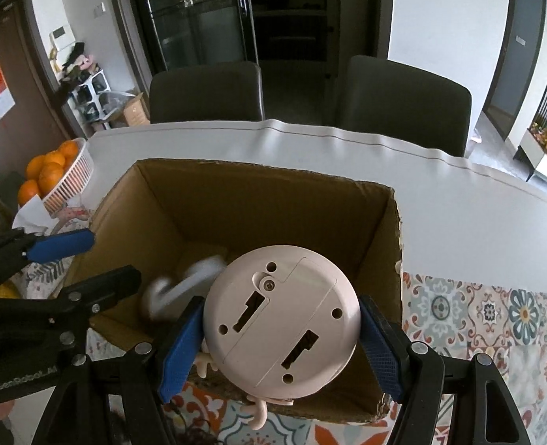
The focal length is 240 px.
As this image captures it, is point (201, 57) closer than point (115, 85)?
Yes

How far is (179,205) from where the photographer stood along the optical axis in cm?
24.6

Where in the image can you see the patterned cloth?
(514,318)

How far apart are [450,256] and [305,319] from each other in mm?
306

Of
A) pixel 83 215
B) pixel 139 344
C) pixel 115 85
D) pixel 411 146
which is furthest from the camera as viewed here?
pixel 115 85

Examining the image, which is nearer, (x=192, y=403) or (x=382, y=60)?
(x=192, y=403)

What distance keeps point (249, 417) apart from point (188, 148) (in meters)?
0.48

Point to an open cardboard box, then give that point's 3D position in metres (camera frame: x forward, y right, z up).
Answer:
(390,240), at (0.146, 0.076, -0.011)

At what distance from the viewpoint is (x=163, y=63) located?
4.235ft

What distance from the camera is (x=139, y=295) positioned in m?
0.23

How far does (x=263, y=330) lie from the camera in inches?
3.56

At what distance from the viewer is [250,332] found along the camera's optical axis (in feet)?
0.30

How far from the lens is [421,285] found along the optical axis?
26.2 centimetres

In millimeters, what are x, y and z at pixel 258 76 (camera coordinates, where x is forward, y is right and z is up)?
(485, -35, 334)

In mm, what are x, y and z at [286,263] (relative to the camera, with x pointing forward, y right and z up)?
(99, 6, -17)

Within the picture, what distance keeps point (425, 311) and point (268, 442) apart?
236mm

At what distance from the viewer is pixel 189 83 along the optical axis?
0.54m

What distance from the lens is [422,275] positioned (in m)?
0.27

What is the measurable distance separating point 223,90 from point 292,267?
1.828ft
